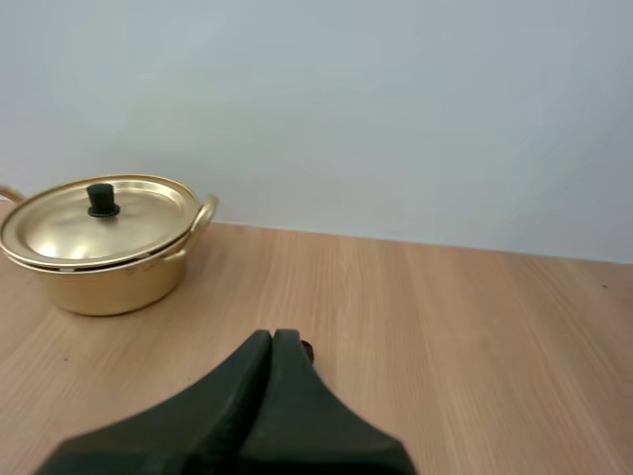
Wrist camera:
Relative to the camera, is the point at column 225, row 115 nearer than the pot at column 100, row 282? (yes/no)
No
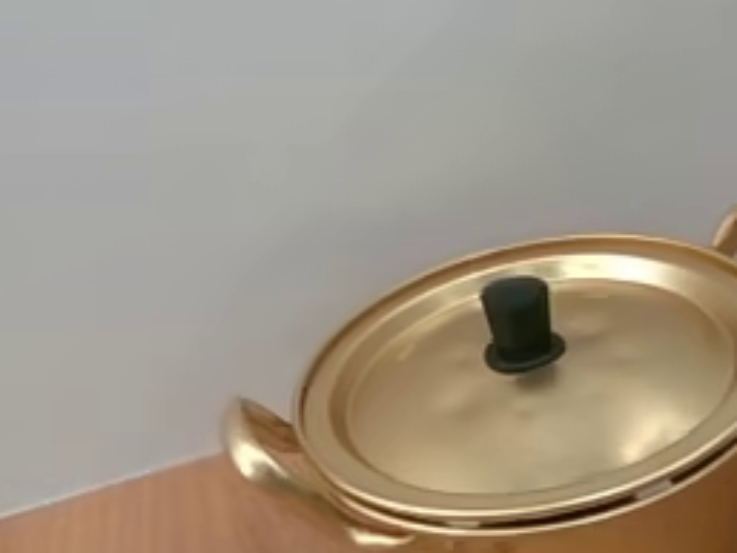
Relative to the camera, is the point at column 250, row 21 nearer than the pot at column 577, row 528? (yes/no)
No
